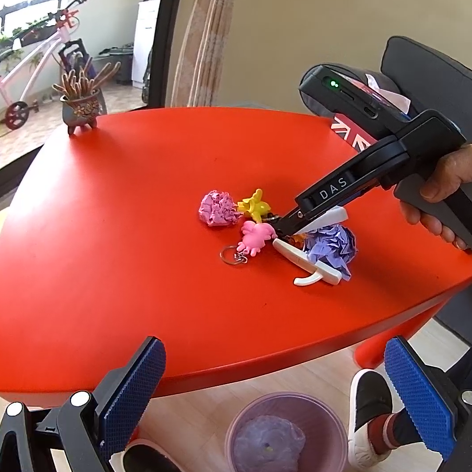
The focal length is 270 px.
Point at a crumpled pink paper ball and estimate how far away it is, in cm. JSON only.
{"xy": [216, 208], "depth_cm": 26.0}
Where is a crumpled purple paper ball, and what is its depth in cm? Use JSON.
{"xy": [331, 245], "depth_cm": 24.7}
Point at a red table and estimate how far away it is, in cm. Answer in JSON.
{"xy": [103, 232], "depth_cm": 24.1}
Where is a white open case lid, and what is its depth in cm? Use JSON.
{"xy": [307, 266], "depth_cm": 25.9}
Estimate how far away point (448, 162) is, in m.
0.142
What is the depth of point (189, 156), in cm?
36.3
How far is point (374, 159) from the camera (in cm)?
15.9
